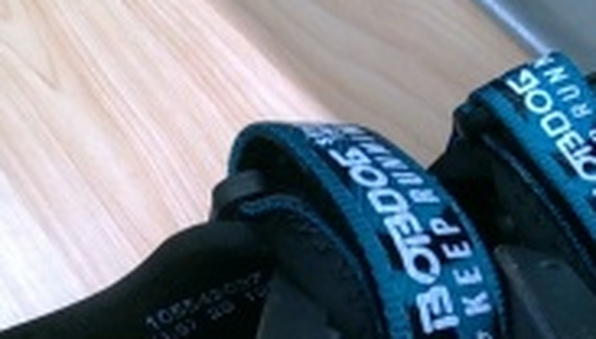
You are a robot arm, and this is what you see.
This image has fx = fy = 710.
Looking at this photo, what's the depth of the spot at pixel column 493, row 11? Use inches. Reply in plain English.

From the viewpoint of this photo, the spot at pixel column 493, row 11 is 12.6 in away.

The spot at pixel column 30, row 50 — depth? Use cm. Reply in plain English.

In this image, the depth of the spot at pixel column 30, row 50 is roughly 35.7 cm.

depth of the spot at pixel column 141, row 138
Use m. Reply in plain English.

The spot at pixel column 141, row 138 appears at a camera distance of 0.328 m.

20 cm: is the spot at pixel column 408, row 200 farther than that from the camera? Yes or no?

no

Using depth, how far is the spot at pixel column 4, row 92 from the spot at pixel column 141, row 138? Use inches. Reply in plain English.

Between the spot at pixel column 4, row 92 and the spot at pixel column 141, row 138, the distance is 2.9 in.

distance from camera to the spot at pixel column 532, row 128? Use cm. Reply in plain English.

Seen from the camera, the spot at pixel column 532, row 128 lies at a depth of 10.2 cm.

